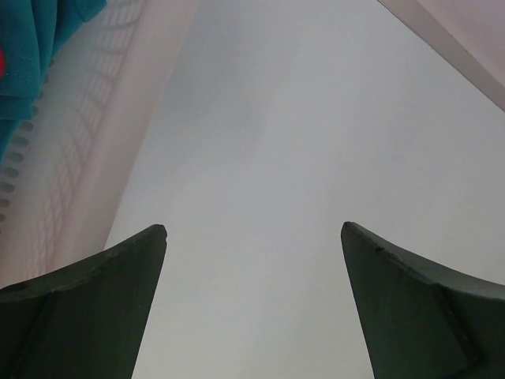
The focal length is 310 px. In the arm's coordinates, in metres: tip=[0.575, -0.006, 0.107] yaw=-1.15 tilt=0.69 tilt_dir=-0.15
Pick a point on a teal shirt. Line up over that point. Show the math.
Teal shirt: pixel (31, 39)
Where the gripper would land: (200, 178)
Offset right in the image ≈ -0.086 m
Offset up in the image ≈ 0.089 m
Image right, in the arm's axes = (cos(yaw), sin(yaw)) = (cos(-1.15), sin(-1.15)) = (0.408, -0.913)
Image up, in the arm's axes = (-sin(yaw), cos(yaw)) = (0.913, 0.408)
Move = offset right × image right + offset up × image up = -0.086 × (0.408, -0.913) + 0.089 × (0.913, 0.408) = (0.046, 0.115) m
New position = tip + move = (0.575, -0.006) + (0.046, 0.115) = (0.621, 0.109) m
Length of the move = √(0.046² + 0.115²) = 0.124 m
Already lined up (within 0.02 m)? 0.124 ≥ 0.02, so no
